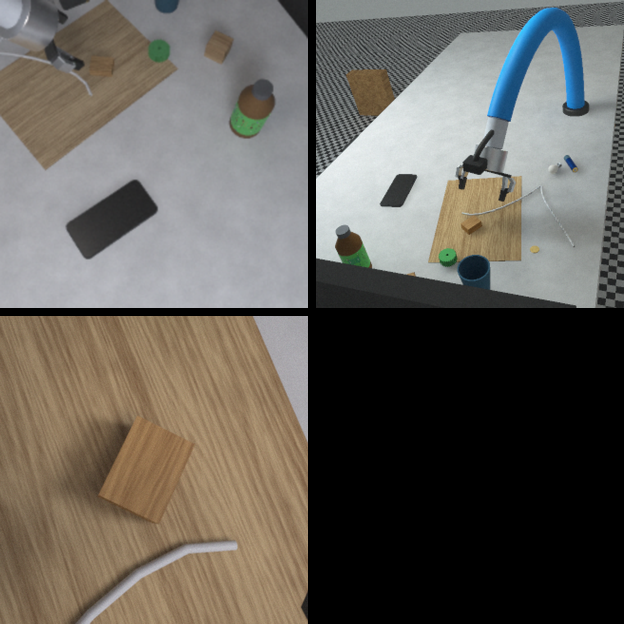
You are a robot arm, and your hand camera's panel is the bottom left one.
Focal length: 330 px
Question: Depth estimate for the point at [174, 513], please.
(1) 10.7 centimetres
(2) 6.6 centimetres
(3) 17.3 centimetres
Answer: 3

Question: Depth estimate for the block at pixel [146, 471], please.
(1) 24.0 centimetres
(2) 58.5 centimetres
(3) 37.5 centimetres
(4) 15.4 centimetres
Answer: 4

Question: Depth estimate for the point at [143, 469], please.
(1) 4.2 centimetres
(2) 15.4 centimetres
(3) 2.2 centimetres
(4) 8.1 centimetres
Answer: 2

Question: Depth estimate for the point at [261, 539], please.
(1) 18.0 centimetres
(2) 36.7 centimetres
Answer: 1

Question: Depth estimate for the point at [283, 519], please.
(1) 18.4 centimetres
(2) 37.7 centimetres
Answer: 1

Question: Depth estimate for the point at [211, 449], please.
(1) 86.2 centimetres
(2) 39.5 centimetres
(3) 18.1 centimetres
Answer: 3

